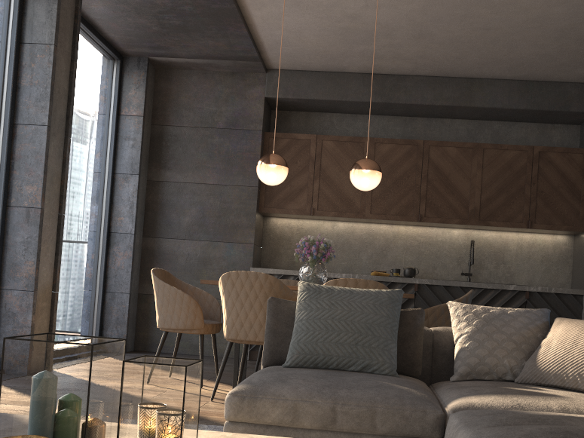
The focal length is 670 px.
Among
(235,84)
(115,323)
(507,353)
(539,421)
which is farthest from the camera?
(235,84)

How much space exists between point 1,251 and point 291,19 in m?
3.02

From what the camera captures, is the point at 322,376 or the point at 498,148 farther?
the point at 498,148

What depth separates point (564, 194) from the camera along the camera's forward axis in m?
6.80

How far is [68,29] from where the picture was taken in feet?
17.5

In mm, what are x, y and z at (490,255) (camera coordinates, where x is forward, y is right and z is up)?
(7152, 2156, -391)

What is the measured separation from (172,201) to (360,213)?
1.99 m

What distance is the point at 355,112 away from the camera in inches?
294

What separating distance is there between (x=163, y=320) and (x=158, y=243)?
240cm

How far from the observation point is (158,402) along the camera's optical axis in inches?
58.2

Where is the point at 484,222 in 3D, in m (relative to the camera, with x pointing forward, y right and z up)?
(6.86, 2.00, -0.04)

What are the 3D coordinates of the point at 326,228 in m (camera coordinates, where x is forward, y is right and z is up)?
(7.40, 0.39, -0.10)

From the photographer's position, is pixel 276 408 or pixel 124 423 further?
pixel 276 408

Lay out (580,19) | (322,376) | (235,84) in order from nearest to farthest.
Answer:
(322,376) → (580,19) → (235,84)

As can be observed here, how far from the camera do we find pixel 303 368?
297 cm

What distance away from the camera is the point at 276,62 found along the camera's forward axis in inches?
274

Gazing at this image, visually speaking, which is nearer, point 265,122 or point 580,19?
point 580,19

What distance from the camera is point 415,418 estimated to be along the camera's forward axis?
7.93 ft

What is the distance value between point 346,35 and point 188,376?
5.07 meters

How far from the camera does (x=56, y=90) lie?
516 cm

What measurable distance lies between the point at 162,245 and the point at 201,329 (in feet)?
8.23

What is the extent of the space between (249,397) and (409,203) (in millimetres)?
4761

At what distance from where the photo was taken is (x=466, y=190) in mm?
6927
